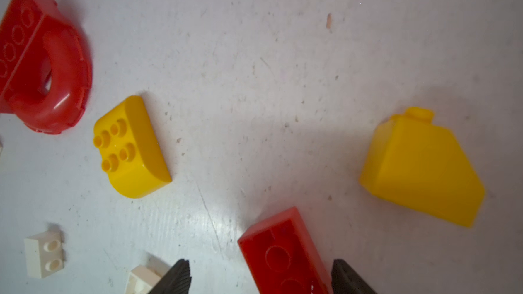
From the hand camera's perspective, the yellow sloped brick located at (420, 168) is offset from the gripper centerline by 2 inches up.
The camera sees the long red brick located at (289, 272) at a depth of 4 inches.
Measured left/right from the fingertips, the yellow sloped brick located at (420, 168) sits 2 inches right.
